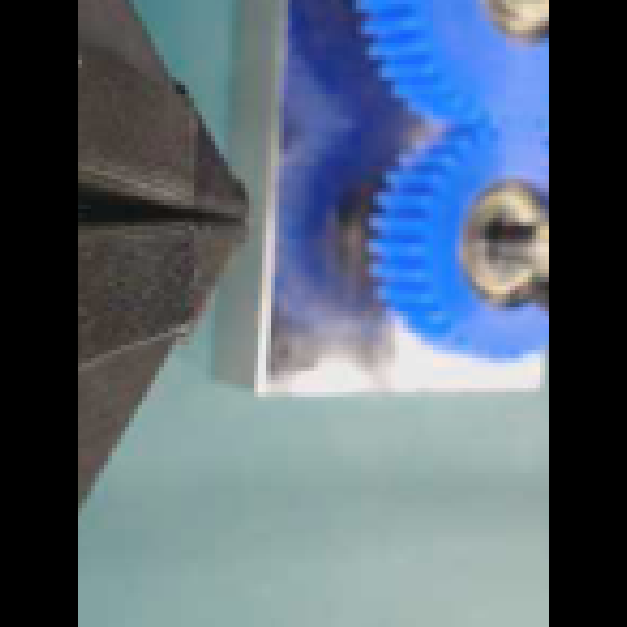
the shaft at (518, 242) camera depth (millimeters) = 361
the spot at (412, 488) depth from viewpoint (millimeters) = 441
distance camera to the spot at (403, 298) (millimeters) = 365
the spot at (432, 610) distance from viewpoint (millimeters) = 449
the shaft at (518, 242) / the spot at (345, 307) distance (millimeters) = 58
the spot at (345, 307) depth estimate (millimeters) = 397
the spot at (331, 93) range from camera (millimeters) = 390
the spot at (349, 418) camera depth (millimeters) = 425
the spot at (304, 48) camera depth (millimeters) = 384
